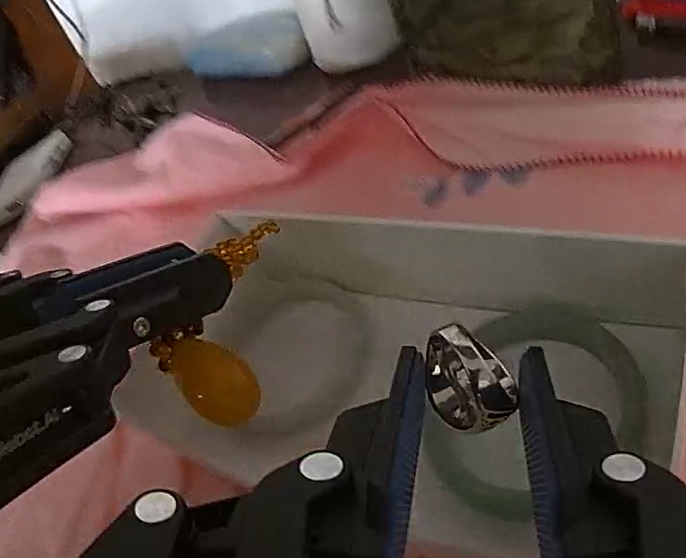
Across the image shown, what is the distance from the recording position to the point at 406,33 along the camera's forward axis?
25.2 centimetres

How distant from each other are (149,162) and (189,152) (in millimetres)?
45

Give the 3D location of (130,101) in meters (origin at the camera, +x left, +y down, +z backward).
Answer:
(0.224, -0.171, -0.503)

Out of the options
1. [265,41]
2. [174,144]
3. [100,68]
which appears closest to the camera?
[174,144]

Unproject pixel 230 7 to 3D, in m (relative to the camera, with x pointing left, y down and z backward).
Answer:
(0.117, -0.248, -0.458)

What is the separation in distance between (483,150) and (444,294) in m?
0.08

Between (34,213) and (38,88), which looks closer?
(34,213)

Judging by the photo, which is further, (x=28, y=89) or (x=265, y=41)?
(x=28, y=89)

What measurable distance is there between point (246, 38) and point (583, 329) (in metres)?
0.39

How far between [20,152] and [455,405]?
9.090 ft

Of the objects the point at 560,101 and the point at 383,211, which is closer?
the point at 560,101

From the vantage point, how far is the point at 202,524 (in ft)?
0.25

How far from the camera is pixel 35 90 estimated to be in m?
2.12

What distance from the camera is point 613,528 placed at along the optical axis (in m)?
0.06

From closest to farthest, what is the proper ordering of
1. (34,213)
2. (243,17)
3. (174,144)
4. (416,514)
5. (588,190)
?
(416,514)
(588,190)
(174,144)
(34,213)
(243,17)

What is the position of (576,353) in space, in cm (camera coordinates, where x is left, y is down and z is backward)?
(-7.6, 2.6, -16.6)

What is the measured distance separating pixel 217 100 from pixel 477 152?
28.1 cm

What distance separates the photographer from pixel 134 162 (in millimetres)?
353

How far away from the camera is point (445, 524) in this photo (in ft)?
0.50

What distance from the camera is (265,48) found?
16.26 inches

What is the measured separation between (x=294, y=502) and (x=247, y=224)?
0.16m

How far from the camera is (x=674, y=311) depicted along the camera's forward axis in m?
0.14

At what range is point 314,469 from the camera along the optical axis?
78 mm
